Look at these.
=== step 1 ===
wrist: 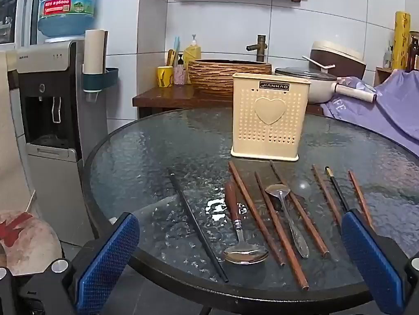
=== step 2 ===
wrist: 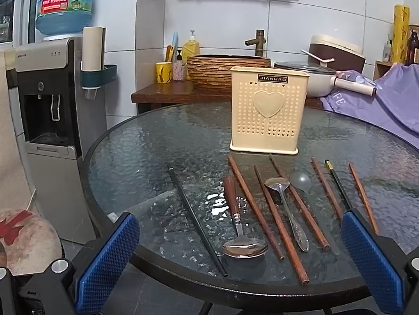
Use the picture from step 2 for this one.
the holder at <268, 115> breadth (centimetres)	13
